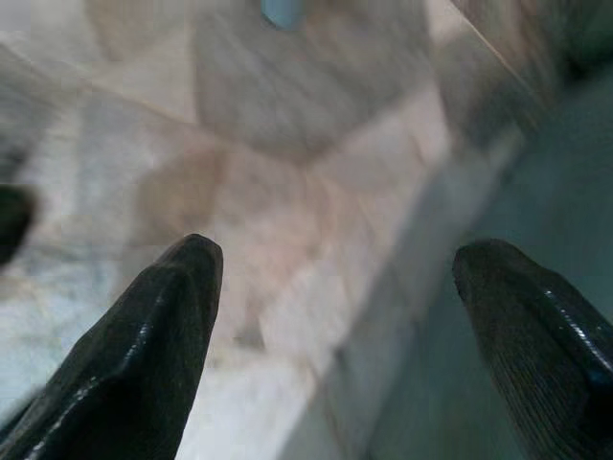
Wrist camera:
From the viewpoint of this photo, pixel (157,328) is 6.2 centimeters away.
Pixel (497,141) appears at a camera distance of 83.7 centimeters.
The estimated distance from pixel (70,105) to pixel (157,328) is 68.7 centimeters.
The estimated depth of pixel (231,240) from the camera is 65.7 centimeters.
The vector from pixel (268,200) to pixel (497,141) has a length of 52.1 centimeters.
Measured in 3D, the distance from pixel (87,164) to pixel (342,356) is 53.4 centimeters.
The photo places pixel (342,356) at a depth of 70.0 centimeters.
